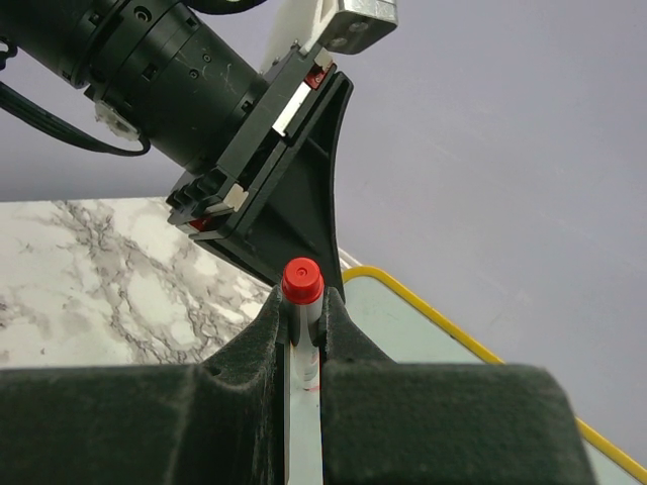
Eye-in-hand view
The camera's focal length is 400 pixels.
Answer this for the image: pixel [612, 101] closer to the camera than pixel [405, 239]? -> Yep.
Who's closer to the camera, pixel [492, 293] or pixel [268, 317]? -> pixel [268, 317]
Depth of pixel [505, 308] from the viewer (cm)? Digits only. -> 59.8
